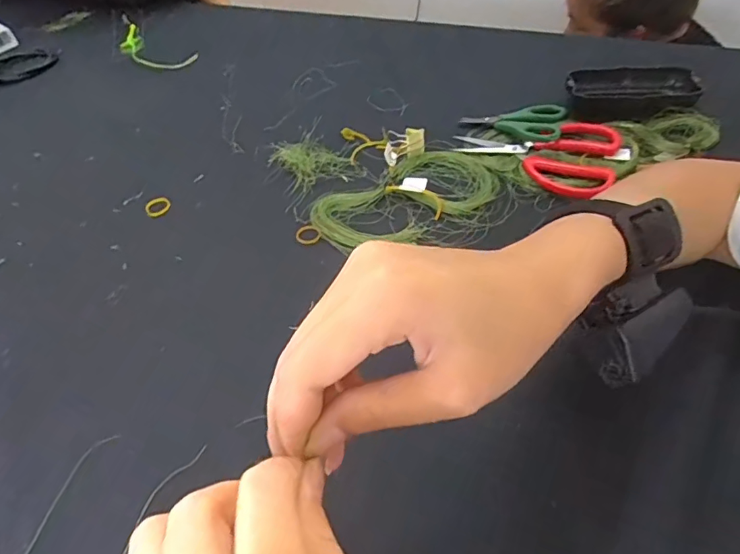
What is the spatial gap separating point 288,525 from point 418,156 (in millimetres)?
369

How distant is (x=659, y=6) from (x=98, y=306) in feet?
3.179

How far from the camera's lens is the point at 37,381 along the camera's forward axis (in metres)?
0.342

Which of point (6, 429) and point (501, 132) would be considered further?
point (501, 132)

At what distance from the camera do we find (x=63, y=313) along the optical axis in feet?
1.235

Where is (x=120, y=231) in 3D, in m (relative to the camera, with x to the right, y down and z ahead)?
(-0.213, -0.040, 0.434)

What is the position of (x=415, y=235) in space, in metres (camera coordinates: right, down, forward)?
(0.035, -0.032, 0.392)

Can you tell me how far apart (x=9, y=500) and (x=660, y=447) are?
0.378 metres

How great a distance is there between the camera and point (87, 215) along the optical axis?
448 mm

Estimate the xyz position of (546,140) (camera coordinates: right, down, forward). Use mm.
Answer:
(155, -121, 441)

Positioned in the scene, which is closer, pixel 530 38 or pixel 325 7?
pixel 530 38

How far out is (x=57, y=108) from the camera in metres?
0.558

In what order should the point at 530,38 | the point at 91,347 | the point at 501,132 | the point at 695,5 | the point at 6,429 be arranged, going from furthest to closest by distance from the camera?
1. the point at 695,5
2. the point at 530,38
3. the point at 501,132
4. the point at 91,347
5. the point at 6,429

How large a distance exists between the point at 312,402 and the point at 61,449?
0.738 ft

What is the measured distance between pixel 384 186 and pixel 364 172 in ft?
0.110

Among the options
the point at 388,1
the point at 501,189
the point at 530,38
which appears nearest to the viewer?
the point at 501,189

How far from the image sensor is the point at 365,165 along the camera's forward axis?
46.3 cm

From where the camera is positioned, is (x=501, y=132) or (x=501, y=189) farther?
(x=501, y=132)

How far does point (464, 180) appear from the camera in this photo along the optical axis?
1.426 feet

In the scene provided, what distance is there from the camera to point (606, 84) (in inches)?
18.43

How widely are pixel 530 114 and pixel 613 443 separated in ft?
0.956

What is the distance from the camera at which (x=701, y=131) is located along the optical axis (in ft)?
1.395

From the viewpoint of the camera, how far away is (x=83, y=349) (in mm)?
352
